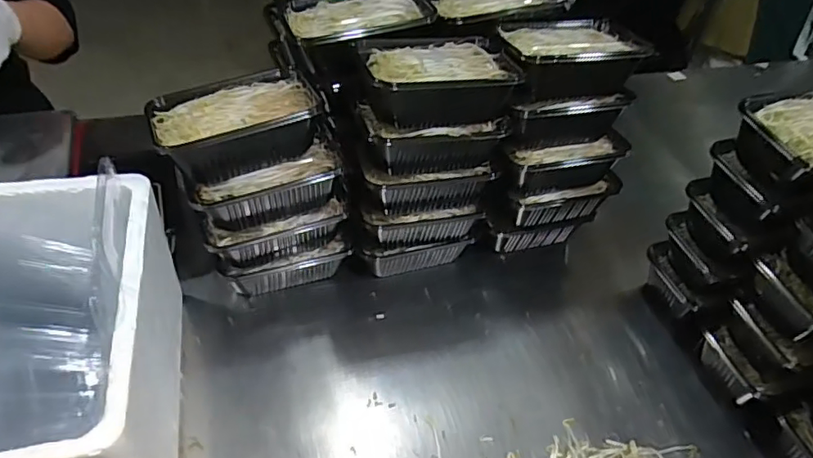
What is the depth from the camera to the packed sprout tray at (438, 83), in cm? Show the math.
Opposite edges: (360, 82), (520, 79)
Physical size across the view ≈ 18.6 cm
Size in pixels = √((520 - 360)² + (82 - 79)²) = 160 px
Focal length ≈ 570 px
Distance from the camera = focal length × physical size / size in pixels = 570 × 18.6 / 160 = 66.3 cm
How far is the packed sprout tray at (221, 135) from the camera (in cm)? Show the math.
Opposite edges: (156, 146), (321, 105)
Physical size across the view ≈ 19.2 cm
Size in pixels = √((321 - 156)² + (146 - 105)²) = 170 px
Distance from the camera = focal length × physical size / size in pixels = 570 × 19.2 / 170 = 64.4 cm
